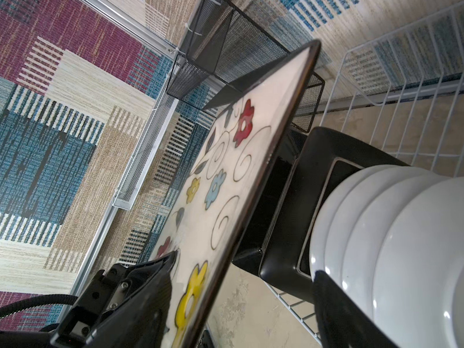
How far does the TCP still need to travel forward to reach the level of the round plate seen at x=449, y=274? Measure in m. Return JSON.
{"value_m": 0.04}
My fingers vs the round plate seen at x=449, y=274: how far apart, left to right? Measure in m. Return JSON. Use signs: + is right.
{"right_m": 0.16}
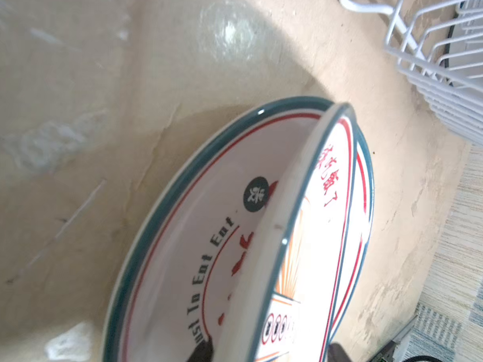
How far does the TCP still need to travel forward to reach the level of the dish rack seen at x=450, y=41? Measure in m. Return JSON.
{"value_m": 0.27}
My fingers vs the dish rack: how far apart, left to right? Measure in m. Return JSON. Positive means right.
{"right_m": 0.20}
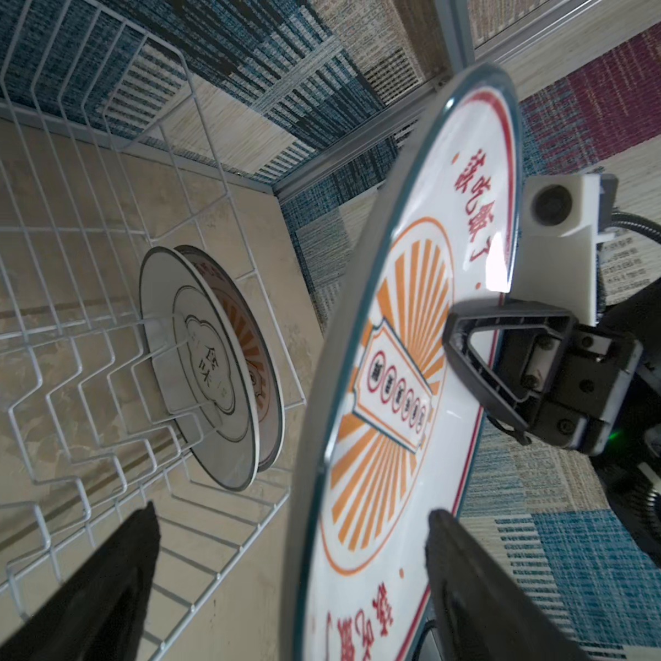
How far does the TCP still need to travel forward to reach the level of the top round plate seen at x=240, y=315? Measure in m. Return JSON.
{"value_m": 0.17}
My fingers vs the top round plate seen at x=240, y=315: how far apart, left to right? Measure in m. Return JSON. Positive means right.
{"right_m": -0.03}
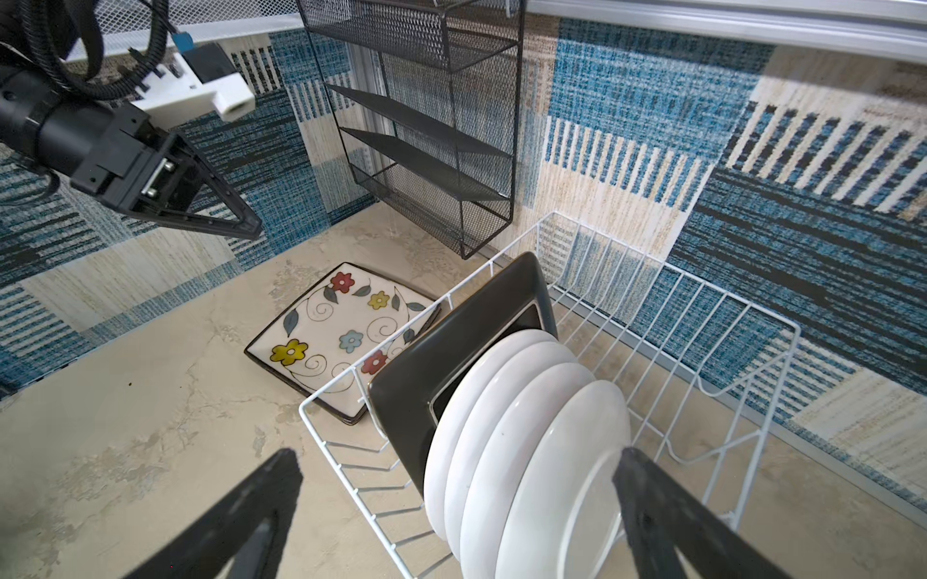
How far does the TCP still need to travel forward to reach the level of the round plate seen at x=536, y=406? Measure in m. Return JSON.
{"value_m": 0.12}
My fingers vs the round plate seen at x=536, y=406: how far apart, left to right? Measure in m. Return JSON. Positive means right.
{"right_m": 0.06}
